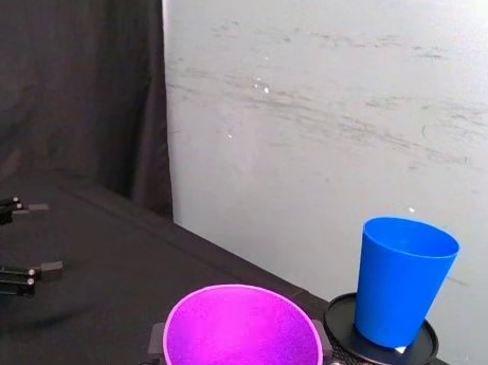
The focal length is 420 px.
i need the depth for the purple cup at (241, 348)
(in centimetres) It's roughly 16.7 cm from the lens.
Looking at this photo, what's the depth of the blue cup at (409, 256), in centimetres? I'd say 26.5 cm.
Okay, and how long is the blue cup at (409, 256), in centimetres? close to 9.5 cm
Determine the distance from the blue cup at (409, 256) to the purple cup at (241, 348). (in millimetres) About 153 mm.
